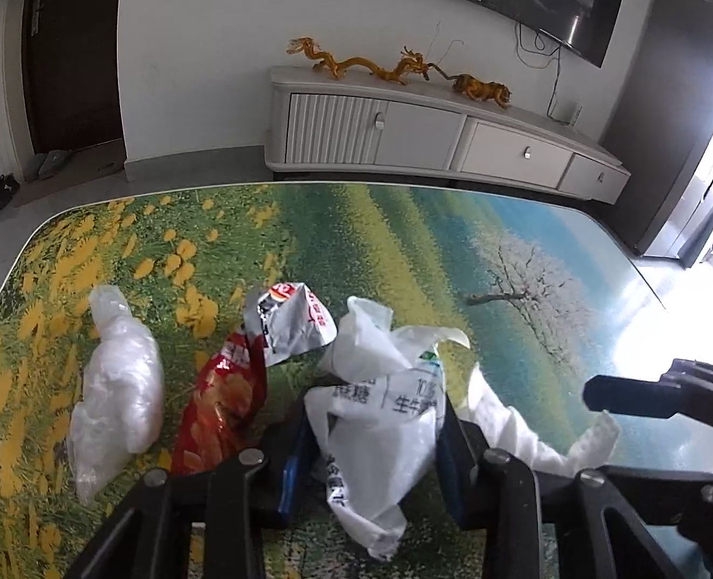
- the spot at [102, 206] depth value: 20.5 centimeters
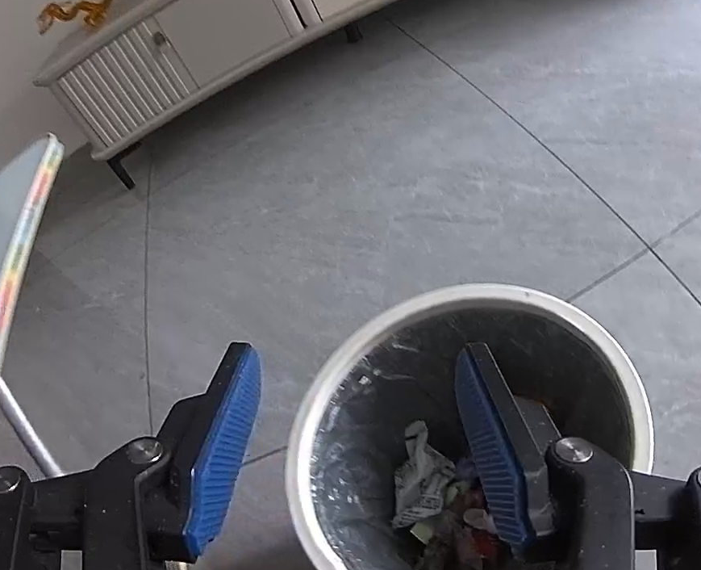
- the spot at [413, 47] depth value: 112.7 centimeters
